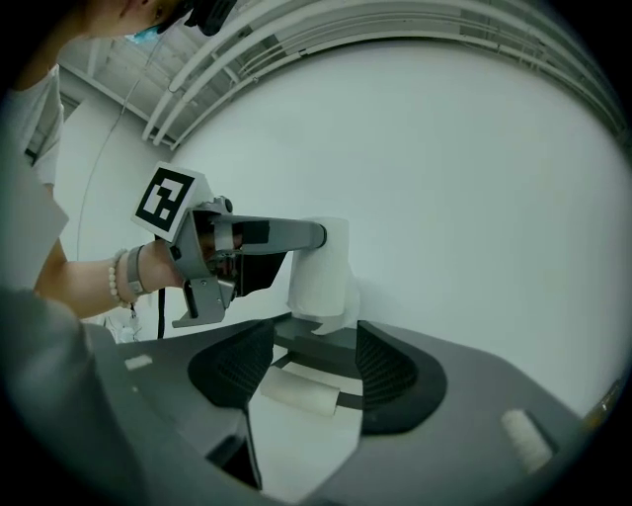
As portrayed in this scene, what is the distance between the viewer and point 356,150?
281 mm

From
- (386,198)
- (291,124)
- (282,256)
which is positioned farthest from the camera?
(291,124)

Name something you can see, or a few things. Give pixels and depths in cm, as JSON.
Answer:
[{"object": "roll", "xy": [321, 269], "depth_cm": 15.7}]

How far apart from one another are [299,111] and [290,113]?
38 mm

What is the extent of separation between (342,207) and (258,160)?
318 millimetres

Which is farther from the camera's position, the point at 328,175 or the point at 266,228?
the point at 328,175

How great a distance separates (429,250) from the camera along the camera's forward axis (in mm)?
198

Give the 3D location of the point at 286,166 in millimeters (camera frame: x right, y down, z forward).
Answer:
(-73, -207, 341)

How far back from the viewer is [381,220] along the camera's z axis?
235 millimetres

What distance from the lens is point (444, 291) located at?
0.579 feet

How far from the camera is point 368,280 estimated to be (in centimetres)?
22.3

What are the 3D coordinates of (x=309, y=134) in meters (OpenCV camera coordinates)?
(-0.017, -0.307, 0.343)

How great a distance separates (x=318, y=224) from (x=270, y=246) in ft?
0.172

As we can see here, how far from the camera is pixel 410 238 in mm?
213

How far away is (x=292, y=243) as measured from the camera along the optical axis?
0.449 ft

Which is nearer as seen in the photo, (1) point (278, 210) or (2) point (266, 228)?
(2) point (266, 228)

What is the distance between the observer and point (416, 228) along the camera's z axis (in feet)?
0.695

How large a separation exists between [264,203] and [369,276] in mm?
283
